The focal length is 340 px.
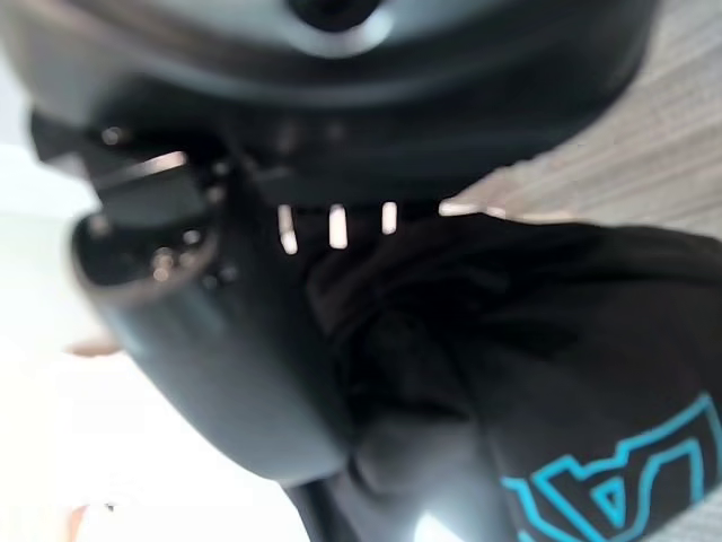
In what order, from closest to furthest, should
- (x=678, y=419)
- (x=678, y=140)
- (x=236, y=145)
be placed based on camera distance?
(x=236, y=145) → (x=678, y=419) → (x=678, y=140)

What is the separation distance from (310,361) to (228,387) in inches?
0.58

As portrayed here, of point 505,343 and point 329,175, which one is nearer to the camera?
point 329,175

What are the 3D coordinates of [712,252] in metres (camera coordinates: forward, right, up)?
(0.095, 0.099, 0.009)

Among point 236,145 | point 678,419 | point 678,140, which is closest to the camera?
point 236,145

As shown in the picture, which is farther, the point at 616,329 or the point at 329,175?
the point at 616,329

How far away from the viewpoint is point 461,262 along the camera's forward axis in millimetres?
98

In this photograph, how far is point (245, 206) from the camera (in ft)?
0.173

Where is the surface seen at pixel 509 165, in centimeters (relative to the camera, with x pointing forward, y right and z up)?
(6.4, 2.8, 2.2)

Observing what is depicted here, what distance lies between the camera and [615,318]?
89 mm

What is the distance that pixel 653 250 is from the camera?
3.84 inches

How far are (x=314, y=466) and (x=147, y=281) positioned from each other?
5.3cm

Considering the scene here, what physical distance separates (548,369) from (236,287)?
0.078m

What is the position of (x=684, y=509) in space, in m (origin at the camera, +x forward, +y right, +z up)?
(0.082, 0.080, -0.056)

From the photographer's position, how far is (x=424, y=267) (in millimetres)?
98

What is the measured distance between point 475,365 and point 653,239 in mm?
69

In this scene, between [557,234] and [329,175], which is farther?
[557,234]

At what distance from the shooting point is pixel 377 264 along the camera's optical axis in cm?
10.4

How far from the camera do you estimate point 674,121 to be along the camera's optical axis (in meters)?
0.594

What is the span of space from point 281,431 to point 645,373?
87mm

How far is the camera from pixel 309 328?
0.208ft

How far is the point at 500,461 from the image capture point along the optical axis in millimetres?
85
